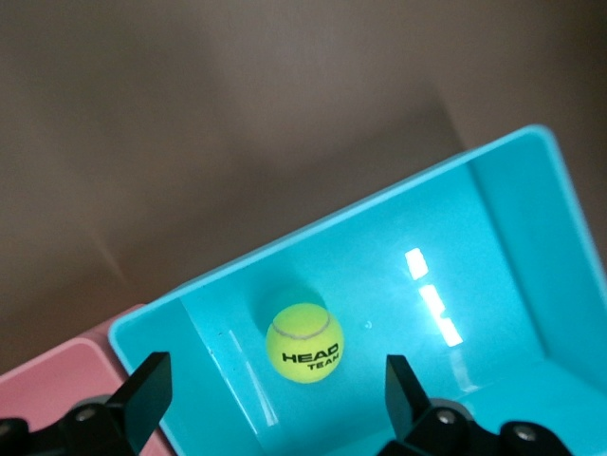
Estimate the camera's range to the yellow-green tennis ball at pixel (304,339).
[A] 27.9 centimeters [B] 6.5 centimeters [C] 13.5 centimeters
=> [A]
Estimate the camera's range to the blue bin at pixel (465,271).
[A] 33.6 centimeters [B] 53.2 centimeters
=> [A]
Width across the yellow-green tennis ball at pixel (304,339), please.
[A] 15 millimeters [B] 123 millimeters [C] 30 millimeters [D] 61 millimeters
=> [D]
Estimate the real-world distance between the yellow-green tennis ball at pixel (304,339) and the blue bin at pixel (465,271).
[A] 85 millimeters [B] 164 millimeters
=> [B]
